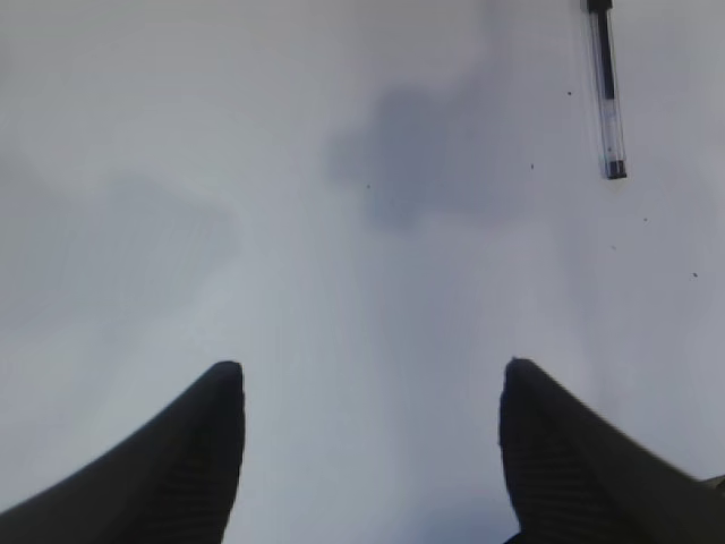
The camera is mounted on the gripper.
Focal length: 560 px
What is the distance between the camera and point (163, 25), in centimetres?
26.0 centimetres.

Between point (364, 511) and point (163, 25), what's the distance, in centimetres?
24.9 centimetres.

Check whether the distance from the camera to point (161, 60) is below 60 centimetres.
Yep.

